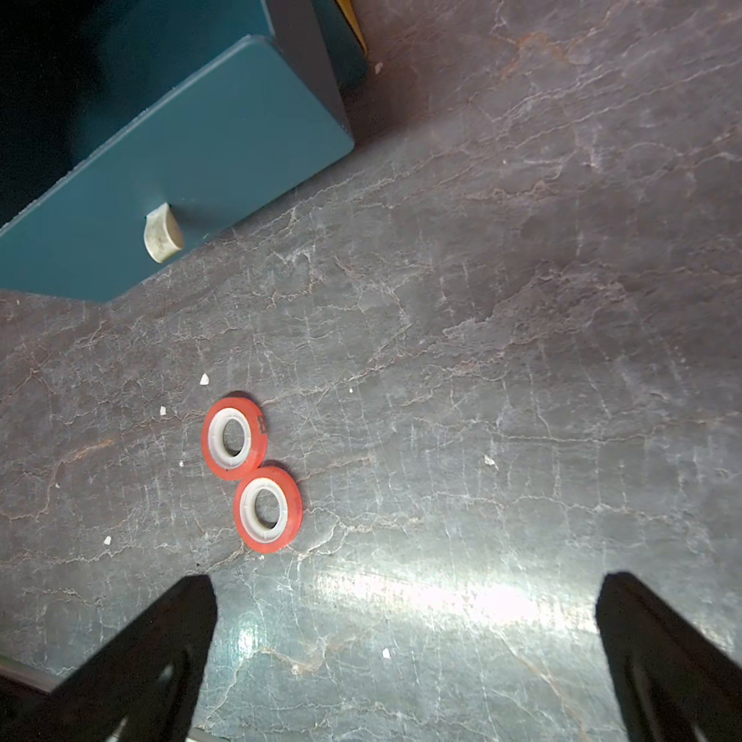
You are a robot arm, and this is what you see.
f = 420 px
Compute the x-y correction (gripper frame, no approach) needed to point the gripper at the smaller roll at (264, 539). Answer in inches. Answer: 3.6 to the left, then 5.4 down
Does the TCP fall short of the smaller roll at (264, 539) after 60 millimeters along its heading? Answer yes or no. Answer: yes
